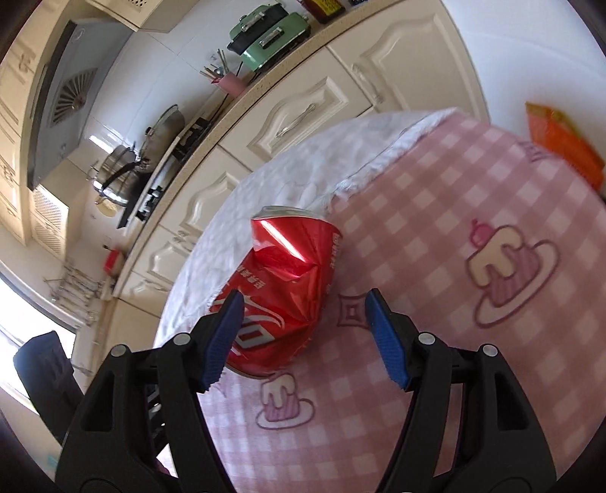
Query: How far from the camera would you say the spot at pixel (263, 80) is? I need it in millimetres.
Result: I'd estimate 505 mm.
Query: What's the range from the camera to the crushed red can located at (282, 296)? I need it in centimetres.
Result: 12 cm or so.
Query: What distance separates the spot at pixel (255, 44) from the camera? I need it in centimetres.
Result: Estimated at 52 cm.
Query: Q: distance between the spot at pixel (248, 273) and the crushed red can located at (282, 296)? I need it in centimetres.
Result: It's about 3 cm.
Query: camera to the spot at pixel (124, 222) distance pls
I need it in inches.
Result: I'd say 36 in.
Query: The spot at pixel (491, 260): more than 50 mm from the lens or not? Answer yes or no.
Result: Yes.
